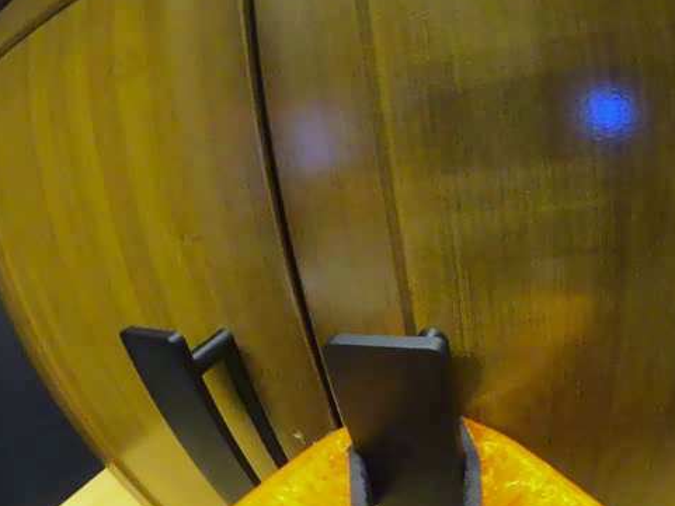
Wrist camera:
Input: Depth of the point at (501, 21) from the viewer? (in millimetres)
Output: 90 mm
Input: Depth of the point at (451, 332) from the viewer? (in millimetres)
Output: 129 mm
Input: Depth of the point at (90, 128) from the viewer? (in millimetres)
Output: 166 mm
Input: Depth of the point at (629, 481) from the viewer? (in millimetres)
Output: 127 mm
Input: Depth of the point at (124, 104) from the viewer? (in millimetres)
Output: 153 mm
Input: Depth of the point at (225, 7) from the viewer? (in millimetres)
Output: 119 mm
